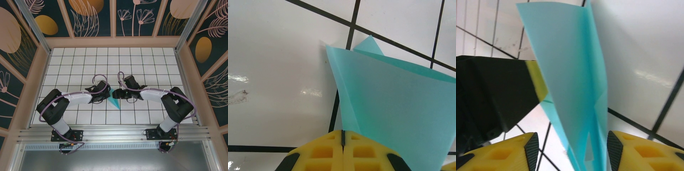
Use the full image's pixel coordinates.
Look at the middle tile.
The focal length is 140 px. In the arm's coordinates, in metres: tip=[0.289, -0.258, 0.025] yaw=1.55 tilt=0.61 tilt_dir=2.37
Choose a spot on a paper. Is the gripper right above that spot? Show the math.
Paper: at (395, 103)
Spot straight below the gripper: (333, 129)
Gap right in the image ≈ 0.060 m
Gap up in the image ≈ 0.017 m
Image right, in the arm's axes = (cos(yaw), sin(yaw)) = (cos(1.55), sin(1.55)) = (0.021, 1.000)
Image up, in the arm's axes = (-sin(yaw), cos(yaw)) = (-1.000, 0.021)
Move = gap right × image right + gap up × image up = 0.060 × (0.021, 1.000) + 0.017 × (-1.000, 0.021) = (-0.016, 0.060) m
New position = tip + move = (0.289, -0.258) + (-0.016, 0.060) = (0.273, -0.198) m
Distance to move = √((-0.016)² + 0.060²) = 0.062 m
Lined up (within 0.02 m)? 0.062 ≥ 0.02, so no
